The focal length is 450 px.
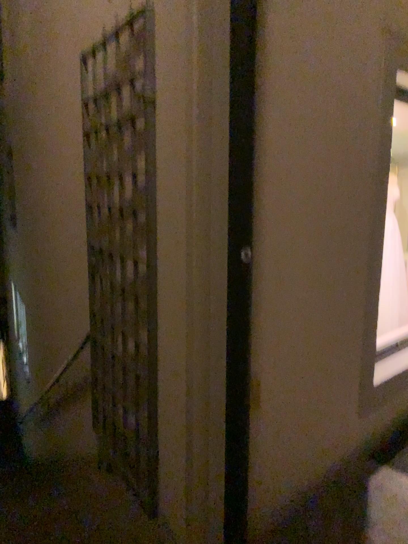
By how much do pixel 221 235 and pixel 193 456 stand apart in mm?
880

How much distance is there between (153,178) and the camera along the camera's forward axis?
173 cm

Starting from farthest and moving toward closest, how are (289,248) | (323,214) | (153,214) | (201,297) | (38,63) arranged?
(38,63) → (323,214) → (289,248) → (153,214) → (201,297)

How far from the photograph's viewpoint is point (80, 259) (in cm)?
399

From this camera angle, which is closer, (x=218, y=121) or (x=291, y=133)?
(x=218, y=121)

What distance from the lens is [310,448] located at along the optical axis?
223 centimetres

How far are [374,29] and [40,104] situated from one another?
3.16 metres

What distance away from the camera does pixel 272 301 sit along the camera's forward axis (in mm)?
1843

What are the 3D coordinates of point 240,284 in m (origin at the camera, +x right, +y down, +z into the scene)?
(0.13, 0.06, 1.53)

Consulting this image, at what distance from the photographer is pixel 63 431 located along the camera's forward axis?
3898mm

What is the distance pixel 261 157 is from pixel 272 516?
154cm

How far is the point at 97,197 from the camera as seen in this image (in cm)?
253

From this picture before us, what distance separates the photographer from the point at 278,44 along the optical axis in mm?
1655

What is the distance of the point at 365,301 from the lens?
2467 mm

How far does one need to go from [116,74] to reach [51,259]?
2771 millimetres

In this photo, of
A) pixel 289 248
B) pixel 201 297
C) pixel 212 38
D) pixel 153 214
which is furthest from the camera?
pixel 289 248

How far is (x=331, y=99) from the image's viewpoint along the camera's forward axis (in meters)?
1.94

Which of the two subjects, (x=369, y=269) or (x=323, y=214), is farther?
(x=369, y=269)

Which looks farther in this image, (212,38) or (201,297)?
(201,297)

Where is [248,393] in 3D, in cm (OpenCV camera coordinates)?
(17, 46, 164)

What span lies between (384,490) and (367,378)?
619 millimetres

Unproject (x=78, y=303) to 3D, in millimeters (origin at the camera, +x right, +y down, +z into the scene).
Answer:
(-1146, 348, 4148)

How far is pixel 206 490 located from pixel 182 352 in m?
0.54
